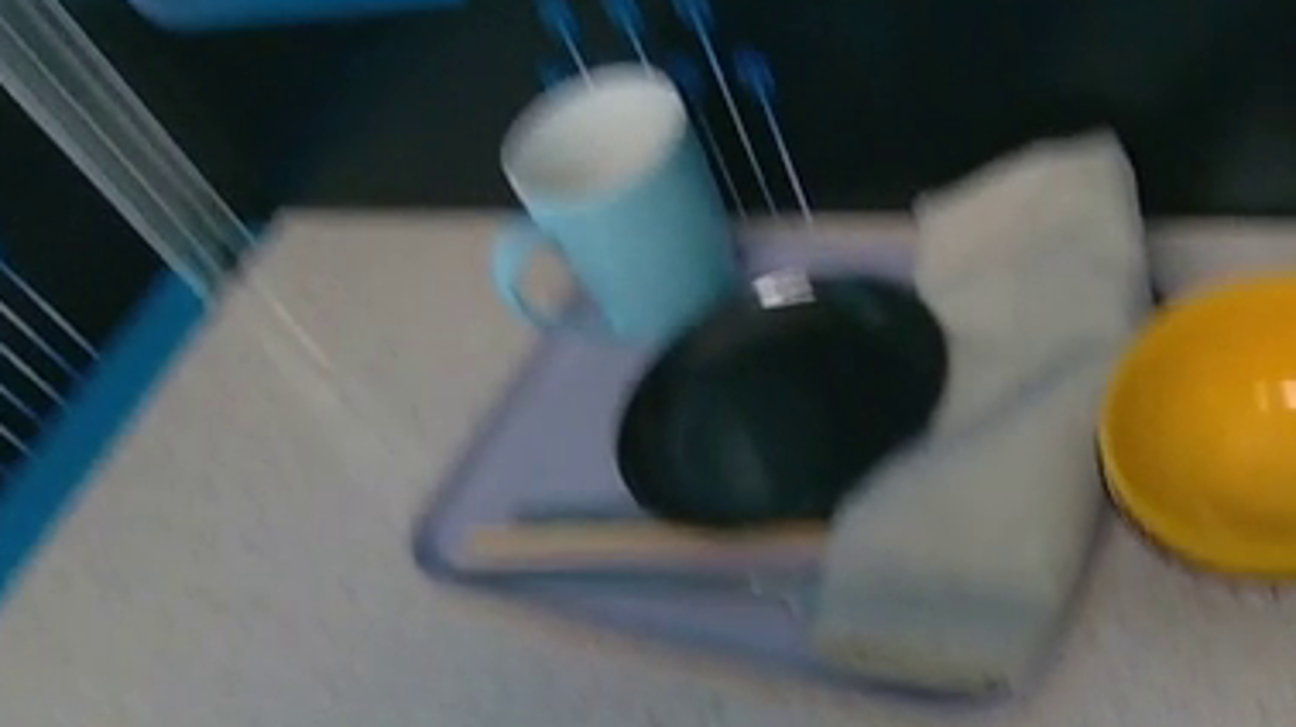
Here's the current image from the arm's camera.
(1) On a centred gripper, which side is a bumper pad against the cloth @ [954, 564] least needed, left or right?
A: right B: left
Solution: B
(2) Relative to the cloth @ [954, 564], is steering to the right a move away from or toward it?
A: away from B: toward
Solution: B
